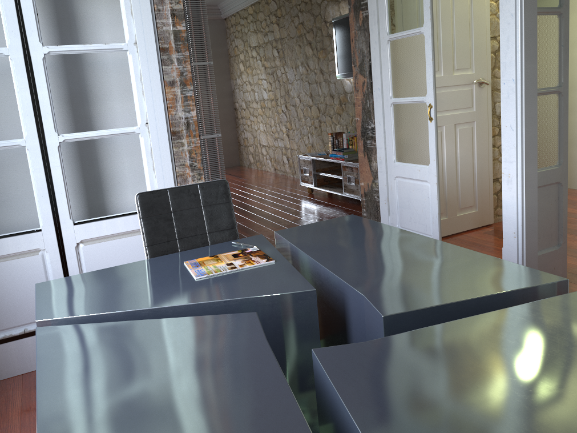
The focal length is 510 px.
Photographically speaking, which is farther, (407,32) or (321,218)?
(321,218)

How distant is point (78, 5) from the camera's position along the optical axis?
2.75 metres

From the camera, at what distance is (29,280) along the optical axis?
8.45 ft

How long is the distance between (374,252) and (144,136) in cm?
145

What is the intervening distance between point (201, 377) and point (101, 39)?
7.61 ft

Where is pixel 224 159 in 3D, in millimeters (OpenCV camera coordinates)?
(-1245, -1118, 9788)

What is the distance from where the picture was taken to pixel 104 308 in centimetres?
163

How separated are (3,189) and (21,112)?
1.82 ft

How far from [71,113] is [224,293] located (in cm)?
176

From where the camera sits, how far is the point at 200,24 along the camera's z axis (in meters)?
2.67

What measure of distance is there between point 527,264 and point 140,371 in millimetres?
2297

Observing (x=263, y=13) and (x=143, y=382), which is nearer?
(x=143, y=382)

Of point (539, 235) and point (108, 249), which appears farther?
point (539, 235)

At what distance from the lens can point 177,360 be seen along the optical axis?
1.26m

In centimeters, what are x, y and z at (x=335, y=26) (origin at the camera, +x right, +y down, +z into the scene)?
(56, -223, 582)

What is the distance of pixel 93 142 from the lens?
2910 millimetres

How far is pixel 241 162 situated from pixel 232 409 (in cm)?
895

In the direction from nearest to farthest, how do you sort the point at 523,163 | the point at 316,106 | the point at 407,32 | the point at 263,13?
the point at 523,163
the point at 407,32
the point at 316,106
the point at 263,13

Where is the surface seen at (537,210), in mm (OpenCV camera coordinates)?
(1360, -34, 2768)

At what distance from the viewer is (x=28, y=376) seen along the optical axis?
2601mm

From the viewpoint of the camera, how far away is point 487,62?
409 cm

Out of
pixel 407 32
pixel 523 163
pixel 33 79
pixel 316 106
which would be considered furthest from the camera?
pixel 316 106

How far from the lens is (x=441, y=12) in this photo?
380 centimetres
